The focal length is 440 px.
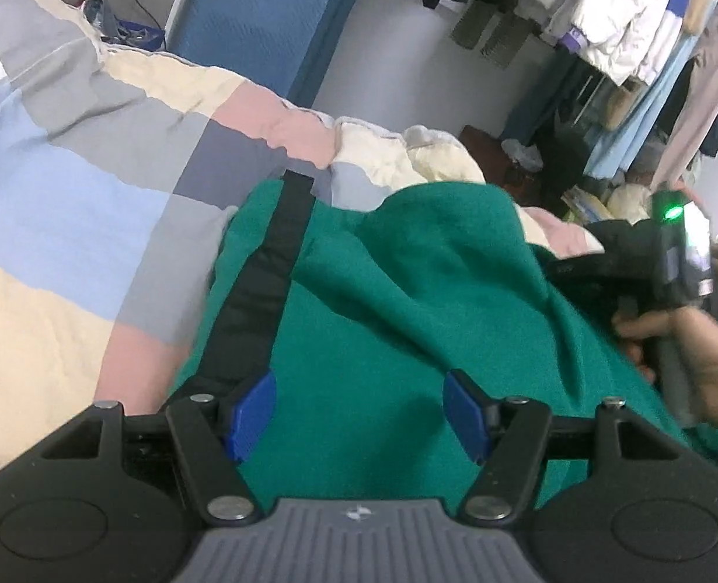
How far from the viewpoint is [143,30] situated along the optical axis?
98.5cm

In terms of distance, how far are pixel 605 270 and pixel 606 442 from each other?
0.252 m

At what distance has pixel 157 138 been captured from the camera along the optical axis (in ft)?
1.430

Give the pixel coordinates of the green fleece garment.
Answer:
[391, 307]

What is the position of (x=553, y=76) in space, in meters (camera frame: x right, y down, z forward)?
(1.121, -1.227, 2.100)

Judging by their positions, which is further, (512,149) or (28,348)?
(512,149)

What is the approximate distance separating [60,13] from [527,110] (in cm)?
245.6

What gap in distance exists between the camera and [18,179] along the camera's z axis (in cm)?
29.4

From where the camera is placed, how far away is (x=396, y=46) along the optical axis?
6.986 ft

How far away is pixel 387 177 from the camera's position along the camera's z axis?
0.627 meters

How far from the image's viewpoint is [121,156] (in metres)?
0.387

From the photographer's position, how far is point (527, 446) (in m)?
0.078

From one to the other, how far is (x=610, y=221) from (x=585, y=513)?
1.095 metres

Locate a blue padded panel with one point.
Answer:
(262, 4)

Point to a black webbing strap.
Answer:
[268, 284]

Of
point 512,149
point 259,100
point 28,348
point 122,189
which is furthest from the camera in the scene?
point 512,149

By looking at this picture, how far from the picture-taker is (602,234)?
90.5 centimetres

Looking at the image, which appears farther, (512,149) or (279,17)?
(512,149)

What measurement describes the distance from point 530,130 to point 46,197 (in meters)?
2.486

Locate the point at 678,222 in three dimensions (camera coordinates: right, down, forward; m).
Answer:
(0.244, -0.050, 0.264)
